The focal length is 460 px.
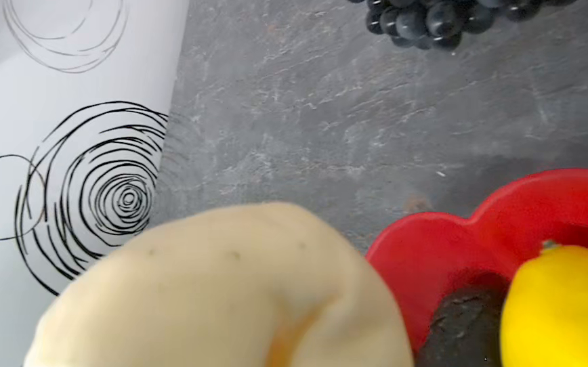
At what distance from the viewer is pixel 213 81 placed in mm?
581

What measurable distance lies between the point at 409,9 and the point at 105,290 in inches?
9.78

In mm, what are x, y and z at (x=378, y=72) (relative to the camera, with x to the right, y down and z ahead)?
(61, -81, 354)

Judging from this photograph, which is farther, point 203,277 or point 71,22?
point 71,22

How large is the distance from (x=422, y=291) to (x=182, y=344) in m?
0.226

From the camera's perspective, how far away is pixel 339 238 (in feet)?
0.273

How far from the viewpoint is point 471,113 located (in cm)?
29.1

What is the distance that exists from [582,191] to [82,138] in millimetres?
667

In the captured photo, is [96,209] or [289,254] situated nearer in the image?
[289,254]

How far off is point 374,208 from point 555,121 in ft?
0.410

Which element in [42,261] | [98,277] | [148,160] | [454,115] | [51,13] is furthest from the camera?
[148,160]

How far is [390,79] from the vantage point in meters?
0.342

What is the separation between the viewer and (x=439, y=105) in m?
0.309

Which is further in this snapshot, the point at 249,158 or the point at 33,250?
the point at 33,250

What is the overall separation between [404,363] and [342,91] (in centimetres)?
31.8

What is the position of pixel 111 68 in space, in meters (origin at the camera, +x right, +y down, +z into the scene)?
(-0.302, -0.177, 0.693)

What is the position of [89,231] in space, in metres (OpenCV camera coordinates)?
(-0.335, 0.072, 0.712)

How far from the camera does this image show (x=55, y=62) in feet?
2.115

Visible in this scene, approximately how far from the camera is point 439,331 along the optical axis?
23.7 centimetres

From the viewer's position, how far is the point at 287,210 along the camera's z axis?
0.083 meters

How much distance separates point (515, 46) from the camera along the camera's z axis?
0.273 meters

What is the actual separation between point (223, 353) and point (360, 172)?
300 millimetres

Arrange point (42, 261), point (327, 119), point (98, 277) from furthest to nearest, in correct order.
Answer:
point (42, 261) > point (327, 119) > point (98, 277)
